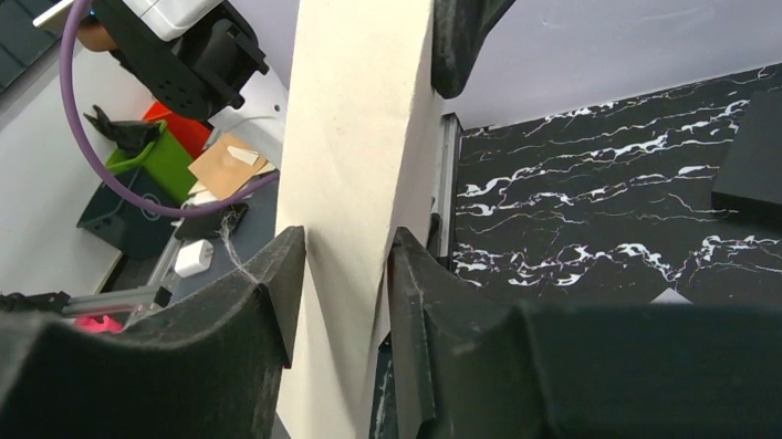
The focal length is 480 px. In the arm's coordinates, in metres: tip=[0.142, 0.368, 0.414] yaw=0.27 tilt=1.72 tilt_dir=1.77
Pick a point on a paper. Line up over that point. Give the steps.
Paper: at (365, 106)
Going straight down, the gripper lands: below the image
Gap right in the image: about 0.027 m
Gap up in the image: about -0.003 m
Image right, in the arm's axes = (cos(yaw), sin(yaw)) = (cos(0.27), sin(0.27)) = (0.964, 0.267)
Image up, in the arm's axes = (-sin(yaw), cos(yaw)) = (-0.267, 0.964)
Move = gap right * image right + gap up * image up = 0.027 * (0.964, 0.267) + (-0.003) * (-0.267, 0.964) = (0.027, 0.004) m
New position = tip + move = (0.142, 0.368) + (0.027, 0.004) = (0.169, 0.372) m
Distance to move = sqrt(0.027^2 + 0.004^2) = 0.027 m
Already lined up (within 0.02 m)? 0.027 >= 0.02, so no
